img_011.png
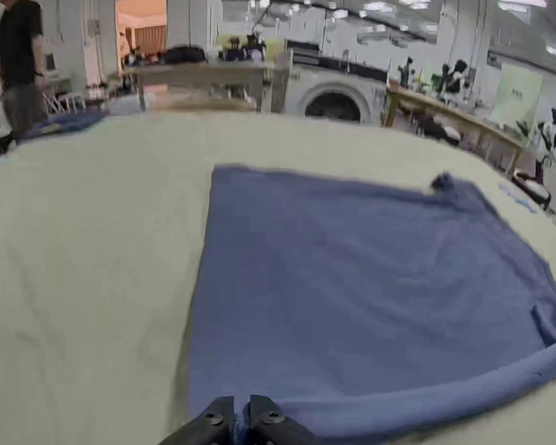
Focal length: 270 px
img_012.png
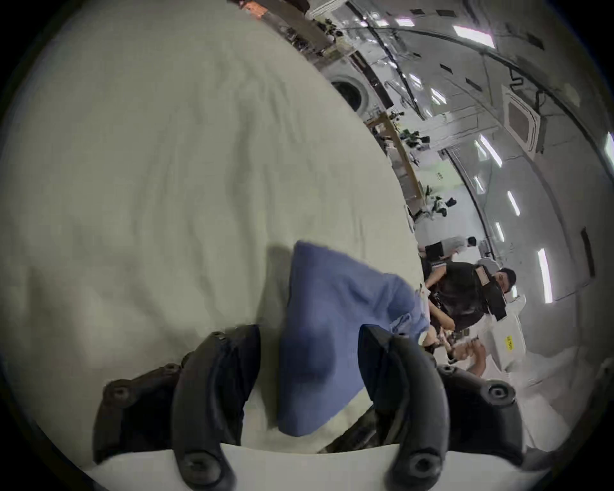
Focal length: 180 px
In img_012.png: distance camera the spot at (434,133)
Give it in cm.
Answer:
~463.6 cm
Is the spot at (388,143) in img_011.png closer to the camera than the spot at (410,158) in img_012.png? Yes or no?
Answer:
yes
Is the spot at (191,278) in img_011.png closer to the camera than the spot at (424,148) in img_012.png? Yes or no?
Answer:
yes
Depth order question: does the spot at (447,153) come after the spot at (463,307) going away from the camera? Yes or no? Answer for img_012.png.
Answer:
yes
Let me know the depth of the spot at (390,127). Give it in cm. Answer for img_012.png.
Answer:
~131.6 cm
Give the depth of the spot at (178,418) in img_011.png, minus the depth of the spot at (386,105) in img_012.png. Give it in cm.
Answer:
-97.5 cm
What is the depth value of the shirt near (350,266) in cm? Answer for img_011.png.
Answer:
~30.1 cm
